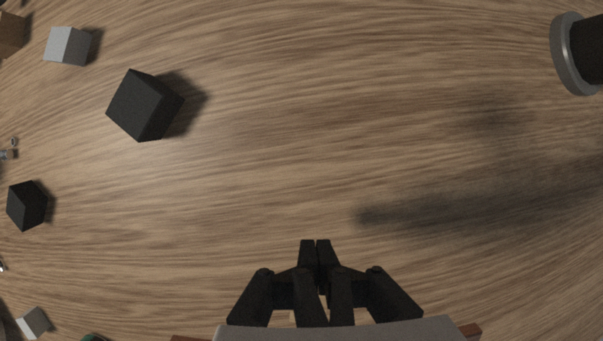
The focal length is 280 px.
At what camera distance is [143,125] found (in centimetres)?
15.8

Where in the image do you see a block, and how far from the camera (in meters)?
(67, 46), 0.155 meters

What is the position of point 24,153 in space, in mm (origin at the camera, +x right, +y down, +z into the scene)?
(-290, -18, 194)

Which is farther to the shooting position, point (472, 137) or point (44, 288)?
point (44, 288)

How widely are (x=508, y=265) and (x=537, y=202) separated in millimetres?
69

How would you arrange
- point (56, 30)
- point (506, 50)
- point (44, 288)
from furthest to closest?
point (44, 288), point (506, 50), point (56, 30)

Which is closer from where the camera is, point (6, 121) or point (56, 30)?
point (56, 30)

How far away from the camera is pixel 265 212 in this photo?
0.204 metres

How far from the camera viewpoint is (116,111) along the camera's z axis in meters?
0.156

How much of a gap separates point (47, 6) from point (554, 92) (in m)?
0.514

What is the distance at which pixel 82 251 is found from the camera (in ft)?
0.691

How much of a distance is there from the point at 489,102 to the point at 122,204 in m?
0.316

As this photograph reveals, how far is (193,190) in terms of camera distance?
20.1 cm

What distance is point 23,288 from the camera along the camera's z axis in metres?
0.222

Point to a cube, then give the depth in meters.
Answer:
(143, 106), 0.156 meters

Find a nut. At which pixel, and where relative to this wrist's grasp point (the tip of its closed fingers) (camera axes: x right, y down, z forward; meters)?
(13, 141), offset (-0.318, -0.075, 0.045)

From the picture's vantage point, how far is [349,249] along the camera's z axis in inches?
8.25

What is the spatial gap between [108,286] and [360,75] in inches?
11.62

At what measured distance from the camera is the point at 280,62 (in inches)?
7.38

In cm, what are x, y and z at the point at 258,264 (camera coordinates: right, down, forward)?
(-3.4, 7.4, 21.1)
